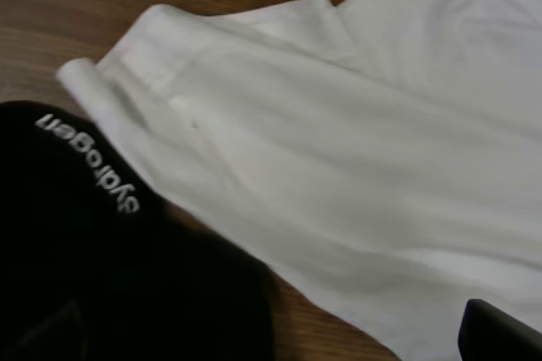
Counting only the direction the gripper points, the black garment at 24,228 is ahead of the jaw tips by 7.5 cm.
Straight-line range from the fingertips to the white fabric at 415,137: 16.2 cm.
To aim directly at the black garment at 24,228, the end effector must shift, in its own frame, down.
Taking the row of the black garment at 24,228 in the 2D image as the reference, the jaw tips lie below it.
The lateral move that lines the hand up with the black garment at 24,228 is 10.7 cm left.
